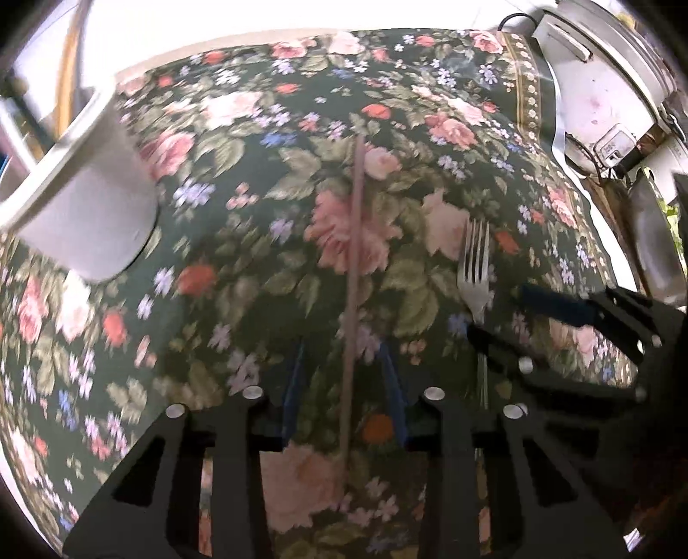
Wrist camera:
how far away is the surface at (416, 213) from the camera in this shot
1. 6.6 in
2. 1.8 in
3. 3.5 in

1.

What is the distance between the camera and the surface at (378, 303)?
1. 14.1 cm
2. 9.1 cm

1.

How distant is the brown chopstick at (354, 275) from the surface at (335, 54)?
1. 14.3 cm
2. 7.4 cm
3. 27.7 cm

3.

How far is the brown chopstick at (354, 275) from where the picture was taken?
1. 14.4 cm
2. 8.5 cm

1.

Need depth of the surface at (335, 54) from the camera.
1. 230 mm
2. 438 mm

1.

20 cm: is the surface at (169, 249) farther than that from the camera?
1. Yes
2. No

2.

